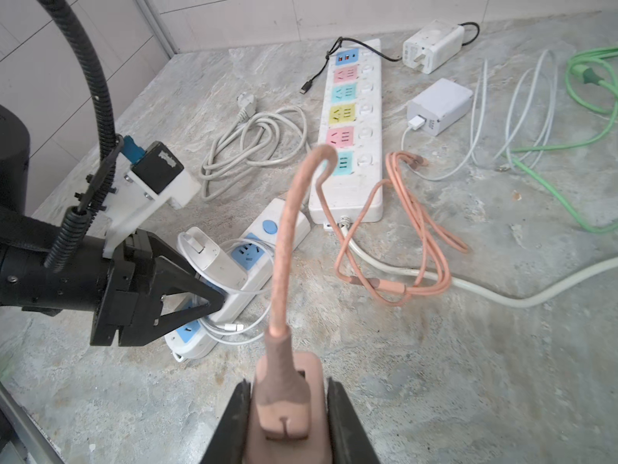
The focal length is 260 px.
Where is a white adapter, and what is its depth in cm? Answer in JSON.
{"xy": [440, 105], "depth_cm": 30.7}
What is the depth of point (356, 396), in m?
0.221
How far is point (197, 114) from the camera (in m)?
0.520
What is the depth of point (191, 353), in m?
0.264
